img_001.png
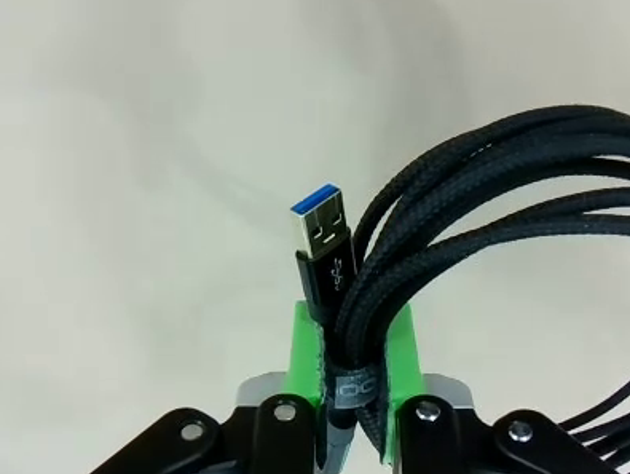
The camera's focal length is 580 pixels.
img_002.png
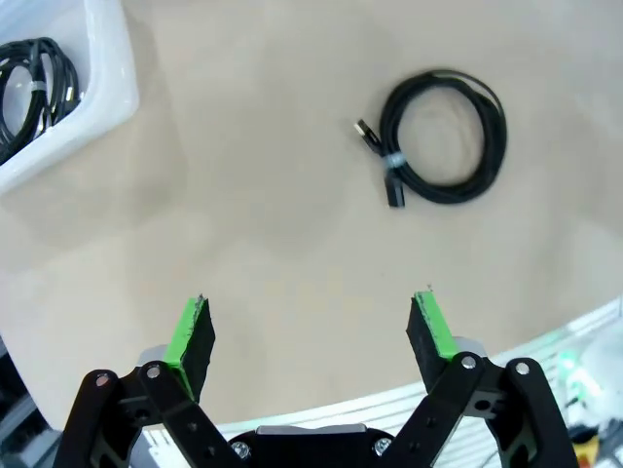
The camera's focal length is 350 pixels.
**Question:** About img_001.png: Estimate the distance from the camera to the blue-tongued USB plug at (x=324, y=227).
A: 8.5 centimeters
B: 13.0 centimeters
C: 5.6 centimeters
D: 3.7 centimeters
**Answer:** B

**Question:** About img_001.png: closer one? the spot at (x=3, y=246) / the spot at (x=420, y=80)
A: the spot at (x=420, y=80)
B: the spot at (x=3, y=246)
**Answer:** A

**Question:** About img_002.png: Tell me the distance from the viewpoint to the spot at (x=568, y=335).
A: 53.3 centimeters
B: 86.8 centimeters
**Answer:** A

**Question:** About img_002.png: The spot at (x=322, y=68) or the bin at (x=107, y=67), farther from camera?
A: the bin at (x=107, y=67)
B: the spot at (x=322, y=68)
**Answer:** B

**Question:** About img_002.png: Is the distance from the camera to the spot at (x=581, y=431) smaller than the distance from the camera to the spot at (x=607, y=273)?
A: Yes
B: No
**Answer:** B

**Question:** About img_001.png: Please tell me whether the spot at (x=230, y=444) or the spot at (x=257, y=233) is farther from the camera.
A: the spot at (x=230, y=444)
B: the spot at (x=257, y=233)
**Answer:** B

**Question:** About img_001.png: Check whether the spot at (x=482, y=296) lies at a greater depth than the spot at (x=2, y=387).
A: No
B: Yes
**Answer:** A

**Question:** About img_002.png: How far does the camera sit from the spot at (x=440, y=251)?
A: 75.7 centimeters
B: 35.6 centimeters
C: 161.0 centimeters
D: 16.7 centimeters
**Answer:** B

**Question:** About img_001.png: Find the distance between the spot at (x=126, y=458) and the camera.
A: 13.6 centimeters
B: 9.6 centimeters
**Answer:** B

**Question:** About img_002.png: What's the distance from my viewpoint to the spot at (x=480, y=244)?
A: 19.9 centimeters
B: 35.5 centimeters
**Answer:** B

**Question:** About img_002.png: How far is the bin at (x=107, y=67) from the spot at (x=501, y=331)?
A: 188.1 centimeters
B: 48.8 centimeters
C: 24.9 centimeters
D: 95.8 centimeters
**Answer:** B

